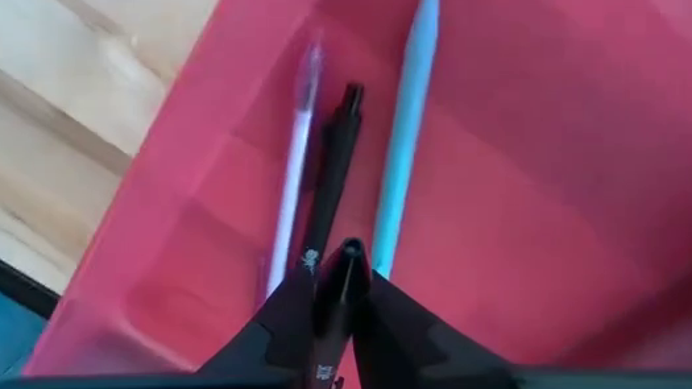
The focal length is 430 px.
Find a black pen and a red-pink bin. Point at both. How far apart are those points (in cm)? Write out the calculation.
Black pen: pixel (336, 172), depth ≈ 15.7 cm
Red-pink bin: pixel (551, 172), depth ≈ 14.6 cm
Difference across the image ≈ 7.3 cm
Depth difference = 15.7 − 14.6 = 1.1 cm
Distance = √(difference across the image² + depth difference²) = √(7.3² + 1.1²) = 7.4 cm
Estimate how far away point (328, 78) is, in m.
0.146
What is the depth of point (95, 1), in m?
0.148
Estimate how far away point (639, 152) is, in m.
0.139
